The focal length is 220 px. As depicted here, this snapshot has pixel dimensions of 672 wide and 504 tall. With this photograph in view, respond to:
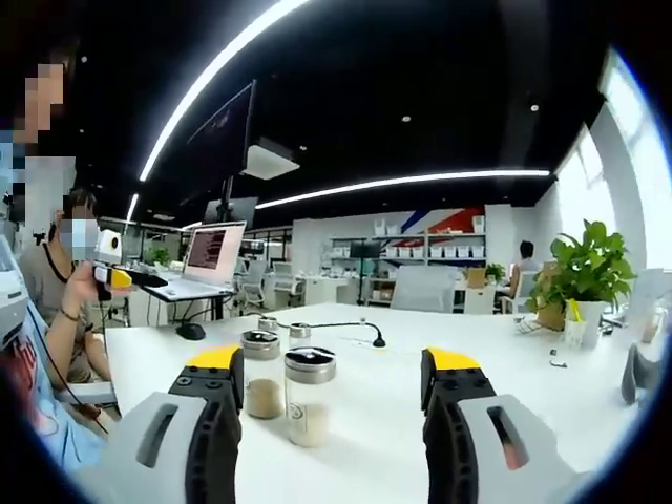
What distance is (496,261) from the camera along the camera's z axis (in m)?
3.881

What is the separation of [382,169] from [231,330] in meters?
3.762

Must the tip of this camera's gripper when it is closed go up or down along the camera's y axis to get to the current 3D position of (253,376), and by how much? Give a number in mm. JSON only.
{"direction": "down", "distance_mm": 103}

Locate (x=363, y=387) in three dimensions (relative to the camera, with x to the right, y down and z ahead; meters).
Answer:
(0.054, 0.247, 0.344)

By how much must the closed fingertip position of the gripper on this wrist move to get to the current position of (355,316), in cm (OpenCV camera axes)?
(8.6, 23.7, 83.8)

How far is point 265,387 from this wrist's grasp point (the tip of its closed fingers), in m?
0.193

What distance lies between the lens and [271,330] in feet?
1.538

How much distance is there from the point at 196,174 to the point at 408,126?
8.587 feet

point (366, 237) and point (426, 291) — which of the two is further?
point (366, 237)

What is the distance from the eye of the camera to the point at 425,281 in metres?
1.484

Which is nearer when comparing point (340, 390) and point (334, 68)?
point (340, 390)

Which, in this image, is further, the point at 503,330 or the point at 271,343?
the point at 503,330

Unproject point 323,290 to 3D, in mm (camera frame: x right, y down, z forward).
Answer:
(-169, 668, 3784)

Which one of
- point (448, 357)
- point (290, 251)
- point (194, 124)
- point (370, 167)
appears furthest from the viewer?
point (290, 251)

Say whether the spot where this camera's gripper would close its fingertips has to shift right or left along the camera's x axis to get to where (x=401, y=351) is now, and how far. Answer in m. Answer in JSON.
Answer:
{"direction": "right", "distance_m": 0.168}

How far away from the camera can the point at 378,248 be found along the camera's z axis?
417.1 cm

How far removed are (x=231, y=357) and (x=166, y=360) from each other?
0.414 meters

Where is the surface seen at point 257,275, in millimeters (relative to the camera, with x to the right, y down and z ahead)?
(-1175, 372, 3279)

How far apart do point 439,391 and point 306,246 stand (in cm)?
562.8

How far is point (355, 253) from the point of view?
4242 millimetres

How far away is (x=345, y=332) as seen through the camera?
0.715m

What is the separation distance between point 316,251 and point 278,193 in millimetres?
1727

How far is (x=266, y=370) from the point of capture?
241 millimetres

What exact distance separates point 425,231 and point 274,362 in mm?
5265

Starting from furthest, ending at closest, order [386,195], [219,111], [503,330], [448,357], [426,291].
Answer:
[386,195], [426,291], [219,111], [503,330], [448,357]

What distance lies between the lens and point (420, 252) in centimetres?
494.9

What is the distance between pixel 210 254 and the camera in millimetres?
769
